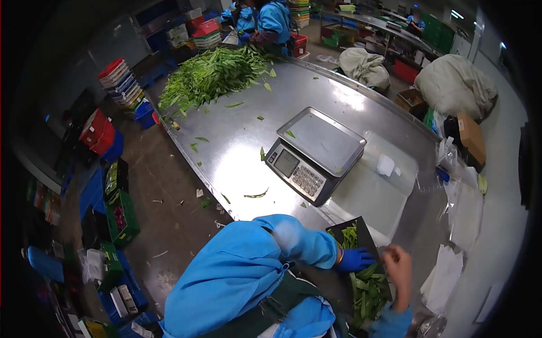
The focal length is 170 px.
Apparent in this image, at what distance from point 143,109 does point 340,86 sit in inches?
107.27

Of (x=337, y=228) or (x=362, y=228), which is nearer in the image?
(x=362, y=228)

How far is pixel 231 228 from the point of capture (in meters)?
0.273

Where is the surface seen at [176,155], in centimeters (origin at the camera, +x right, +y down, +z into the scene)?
(-112.8, -14.1, 189.3)

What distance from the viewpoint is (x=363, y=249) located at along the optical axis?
445 mm

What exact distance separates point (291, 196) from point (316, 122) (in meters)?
0.338

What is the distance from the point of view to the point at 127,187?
169.5cm

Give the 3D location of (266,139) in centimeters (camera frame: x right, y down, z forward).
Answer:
(-0.9, -13.5, 84.9)

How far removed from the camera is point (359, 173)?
2.176ft

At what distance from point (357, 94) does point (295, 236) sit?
3.220 ft

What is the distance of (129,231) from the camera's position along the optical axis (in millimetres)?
1270

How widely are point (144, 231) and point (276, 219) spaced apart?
175.8 cm

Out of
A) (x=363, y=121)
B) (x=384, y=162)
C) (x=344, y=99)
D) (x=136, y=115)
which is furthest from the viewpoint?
(x=136, y=115)

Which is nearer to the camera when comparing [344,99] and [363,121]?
[363,121]

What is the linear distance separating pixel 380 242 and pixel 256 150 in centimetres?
68.2

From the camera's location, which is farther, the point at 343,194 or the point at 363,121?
the point at 363,121

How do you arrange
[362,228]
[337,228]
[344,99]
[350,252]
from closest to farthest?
[350,252] < [362,228] < [337,228] < [344,99]

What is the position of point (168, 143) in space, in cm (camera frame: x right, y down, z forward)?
(-132.5, -30.7, 200.9)

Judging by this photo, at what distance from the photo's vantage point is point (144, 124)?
84.37 inches

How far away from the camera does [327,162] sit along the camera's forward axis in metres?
0.622

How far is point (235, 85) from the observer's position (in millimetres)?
1091

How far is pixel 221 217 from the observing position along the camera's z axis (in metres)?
1.378

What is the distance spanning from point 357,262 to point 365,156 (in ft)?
1.558
